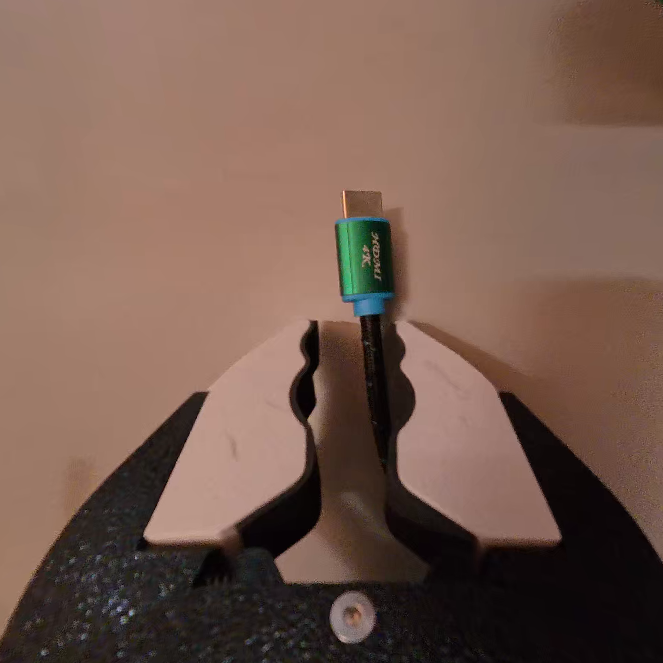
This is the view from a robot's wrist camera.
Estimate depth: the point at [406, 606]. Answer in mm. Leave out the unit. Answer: 47
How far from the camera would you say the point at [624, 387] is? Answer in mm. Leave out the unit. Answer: 121
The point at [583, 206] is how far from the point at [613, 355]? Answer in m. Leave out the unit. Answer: 0.053
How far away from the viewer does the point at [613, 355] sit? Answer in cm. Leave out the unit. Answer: 12.3
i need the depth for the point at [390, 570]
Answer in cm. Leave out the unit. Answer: 13.9
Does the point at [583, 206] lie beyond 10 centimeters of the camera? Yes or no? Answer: Yes
